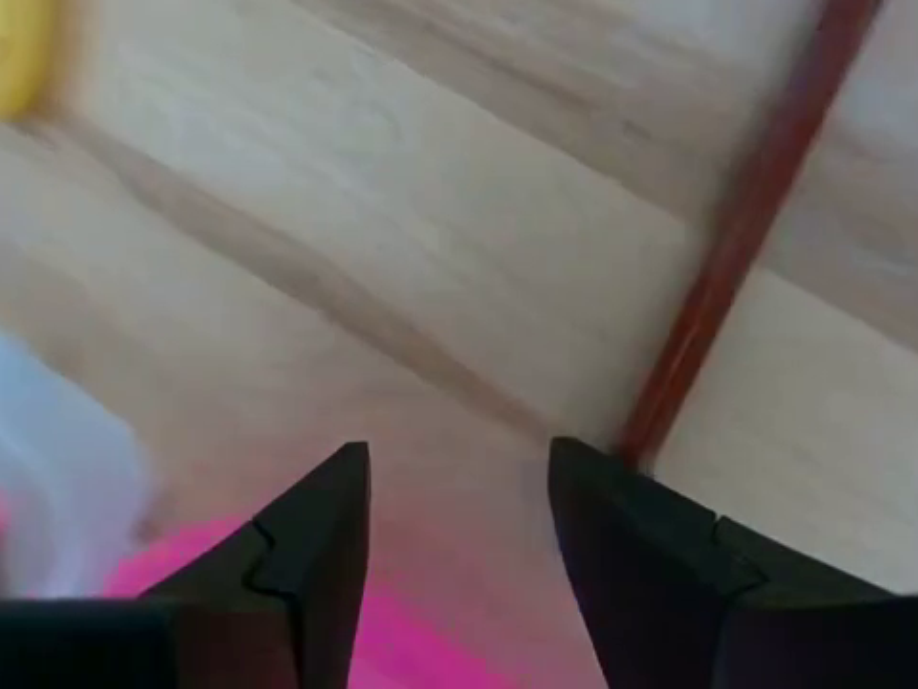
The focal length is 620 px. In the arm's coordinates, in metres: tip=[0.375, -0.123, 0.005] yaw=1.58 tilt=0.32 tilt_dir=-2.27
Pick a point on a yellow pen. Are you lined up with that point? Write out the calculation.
Yellow pen: at (8, 69)
Spot straight below the gripper: (458, 455)
Offset right in the picture ≈ -0.082 m
Offset up in the picture ≈ 0.070 m
Picture right, in the arm's axes = (cos(yaw), sin(yaw)) = (cos(1.58), sin(1.58)) = (-0.009, 1.000)
Picture up, in the arm's axes = (-sin(yaw), cos(yaw)) = (-1.000, -0.009)
Move = offset right × picture right + offset up × picture up = -0.082 × (-0.009, 1.000) + 0.070 × (-1.000, -0.009) = (-0.069, -0.083) m
Target = tip + move = (0.375, -0.123) + (-0.069, -0.083) = (0.306, -0.206) m
Length of the move = √((-0.069)² + (-0.083)²) = 0.108 m
Lined up (within 0.02 m)? 0.108 ≥ 0.02, so no
